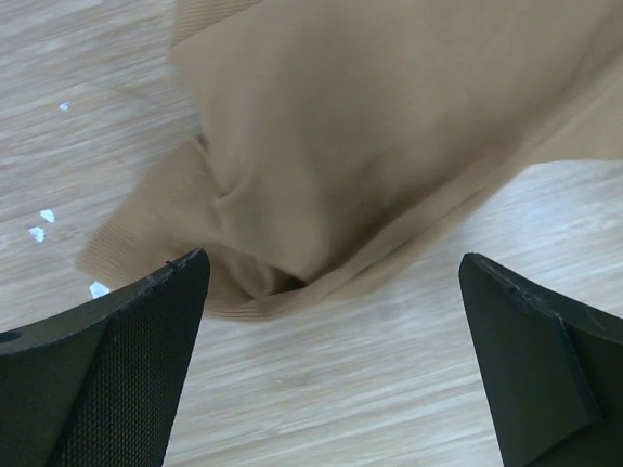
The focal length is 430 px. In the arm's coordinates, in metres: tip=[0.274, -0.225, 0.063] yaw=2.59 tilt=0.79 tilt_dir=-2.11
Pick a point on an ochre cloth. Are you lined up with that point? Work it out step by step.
Ochre cloth: pixel (374, 85)
Where the gripper would land if lowered vertically: (339, 244)
Offset right in the image: about 0.015 m
Offset up in the image: about 0.068 m
Image right, in the arm's axes = (cos(yaw), sin(yaw)) = (cos(2.59), sin(2.59)) = (-0.852, 0.524)
Image up, in the arm's axes = (-sin(yaw), cos(yaw)) = (-0.524, -0.852)
Move = offset right * image right + offset up * image up = 0.015 * (-0.852, 0.524) + 0.068 * (-0.524, -0.852) = (-0.048, -0.050) m
Target = tip + move = (0.274, -0.225) + (-0.048, -0.050) = (0.226, -0.275) m
Distance to move = sqrt((-0.048)^2 + (-0.050)^2) = 0.069 m
Lined up (within 0.02 m)? 0.069 >= 0.02, so no
